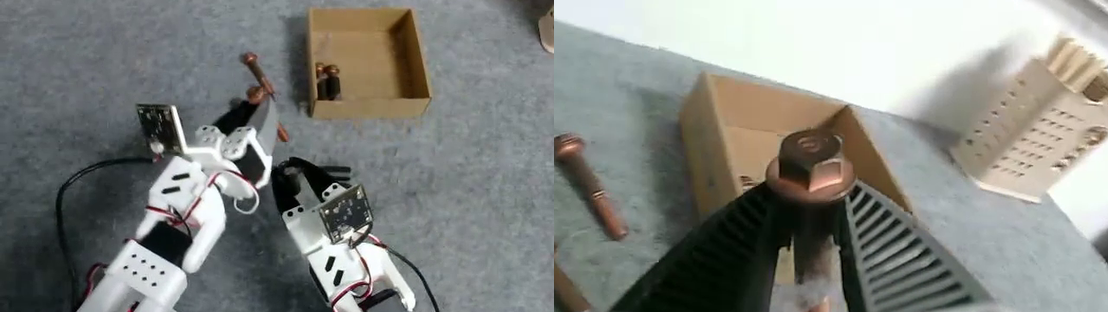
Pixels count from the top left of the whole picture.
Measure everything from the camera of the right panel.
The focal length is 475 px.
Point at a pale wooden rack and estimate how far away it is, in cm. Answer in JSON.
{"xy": [1039, 128], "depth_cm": 53.7}
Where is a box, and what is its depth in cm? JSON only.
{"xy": [714, 147], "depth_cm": 32.5}
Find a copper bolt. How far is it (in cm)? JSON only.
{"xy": [810, 165], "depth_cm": 10.9}
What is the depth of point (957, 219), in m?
0.506
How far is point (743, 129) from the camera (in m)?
0.416
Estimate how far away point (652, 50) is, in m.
0.457
